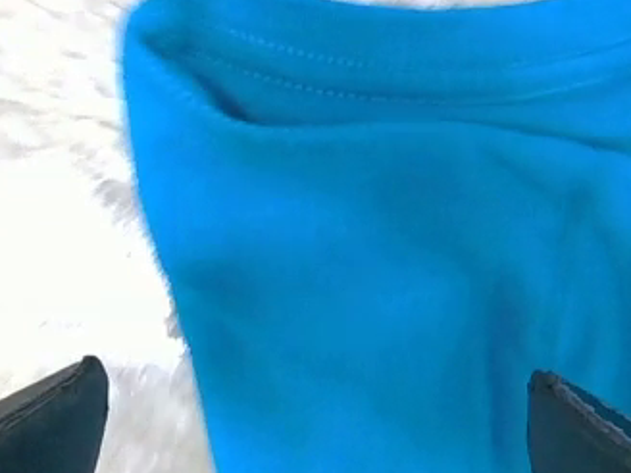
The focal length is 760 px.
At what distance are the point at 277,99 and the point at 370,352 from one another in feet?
0.231

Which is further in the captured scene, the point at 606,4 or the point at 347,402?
the point at 347,402

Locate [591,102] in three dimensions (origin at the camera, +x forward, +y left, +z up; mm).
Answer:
(187, -69, 33)

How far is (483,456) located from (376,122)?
0.319 feet

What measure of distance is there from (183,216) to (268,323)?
3.6cm

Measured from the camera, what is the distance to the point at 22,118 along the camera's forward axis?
0.192m

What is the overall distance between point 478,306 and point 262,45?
0.283ft

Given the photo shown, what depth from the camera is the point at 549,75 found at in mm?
186

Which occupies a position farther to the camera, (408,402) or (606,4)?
(408,402)

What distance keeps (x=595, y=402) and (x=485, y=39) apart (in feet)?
0.324

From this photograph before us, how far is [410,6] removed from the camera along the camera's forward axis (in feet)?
0.603

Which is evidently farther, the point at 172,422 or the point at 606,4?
the point at 172,422

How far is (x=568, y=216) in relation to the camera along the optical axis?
193mm

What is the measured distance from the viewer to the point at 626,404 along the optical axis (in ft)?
0.661

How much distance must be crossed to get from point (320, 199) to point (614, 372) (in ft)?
0.305

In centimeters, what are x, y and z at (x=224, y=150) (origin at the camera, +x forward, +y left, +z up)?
(19.2, 2.3, 2.1)

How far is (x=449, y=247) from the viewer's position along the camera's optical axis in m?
0.195

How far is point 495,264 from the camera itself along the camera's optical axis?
0.643ft

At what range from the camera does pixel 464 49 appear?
185 mm

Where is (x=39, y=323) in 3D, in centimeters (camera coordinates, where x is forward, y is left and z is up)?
(20.2, 7.4, -2.4)

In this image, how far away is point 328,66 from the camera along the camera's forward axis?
0.613 ft
